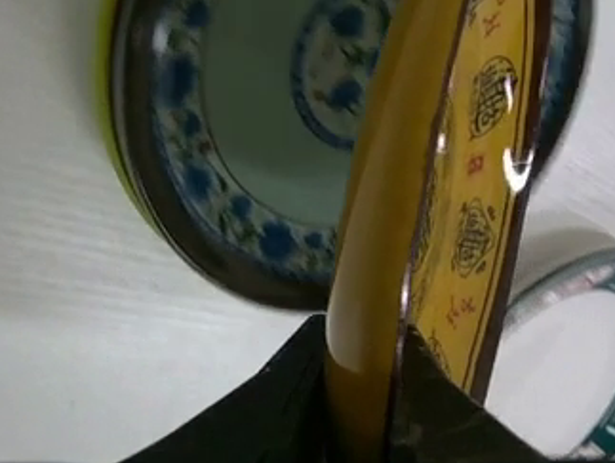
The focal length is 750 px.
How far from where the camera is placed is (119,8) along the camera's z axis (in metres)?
0.172

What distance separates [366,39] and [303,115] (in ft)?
0.089

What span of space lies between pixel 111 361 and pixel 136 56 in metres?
0.108

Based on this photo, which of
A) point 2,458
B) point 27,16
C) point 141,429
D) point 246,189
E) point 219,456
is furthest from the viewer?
point 141,429

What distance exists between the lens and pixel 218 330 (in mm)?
257

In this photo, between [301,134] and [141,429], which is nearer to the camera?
[301,134]

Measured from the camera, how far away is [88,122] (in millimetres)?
202

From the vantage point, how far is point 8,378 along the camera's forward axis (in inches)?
8.95

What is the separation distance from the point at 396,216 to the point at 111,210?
0.137m

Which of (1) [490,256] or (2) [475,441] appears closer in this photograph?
(2) [475,441]

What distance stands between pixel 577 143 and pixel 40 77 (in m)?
0.209

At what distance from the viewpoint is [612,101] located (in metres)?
0.299

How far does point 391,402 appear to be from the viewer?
9.7 cm

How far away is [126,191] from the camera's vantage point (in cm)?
21.4

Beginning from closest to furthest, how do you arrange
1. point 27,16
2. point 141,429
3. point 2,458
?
point 27,16 < point 2,458 < point 141,429

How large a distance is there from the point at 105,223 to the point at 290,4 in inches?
3.18

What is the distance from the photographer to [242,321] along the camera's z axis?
260 mm

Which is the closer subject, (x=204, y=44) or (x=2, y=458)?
(x=204, y=44)

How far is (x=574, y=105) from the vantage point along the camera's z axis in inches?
9.64

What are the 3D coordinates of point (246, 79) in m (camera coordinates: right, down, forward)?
(-0.015, -0.039, 0.195)

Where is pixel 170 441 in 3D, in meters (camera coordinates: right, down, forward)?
(-0.016, 0.024, 0.088)

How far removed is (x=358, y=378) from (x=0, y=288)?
0.473ft

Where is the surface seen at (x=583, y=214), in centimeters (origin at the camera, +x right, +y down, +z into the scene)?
(12.5, -0.8, 32.6)
